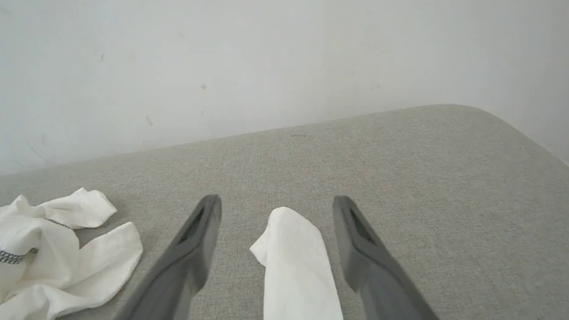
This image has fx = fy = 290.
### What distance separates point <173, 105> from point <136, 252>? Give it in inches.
Approximately 13.9 in.

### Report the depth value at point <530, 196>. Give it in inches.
Approximately 11.0 in.

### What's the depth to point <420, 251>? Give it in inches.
Approximately 9.4 in.

